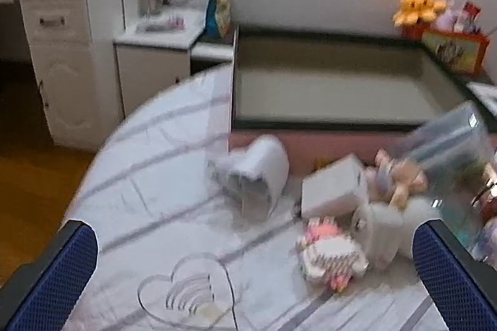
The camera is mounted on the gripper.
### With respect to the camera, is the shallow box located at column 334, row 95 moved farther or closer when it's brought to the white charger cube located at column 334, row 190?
Closer

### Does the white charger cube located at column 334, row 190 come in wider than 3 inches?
No

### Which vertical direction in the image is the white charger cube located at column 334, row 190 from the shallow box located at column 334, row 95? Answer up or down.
Down

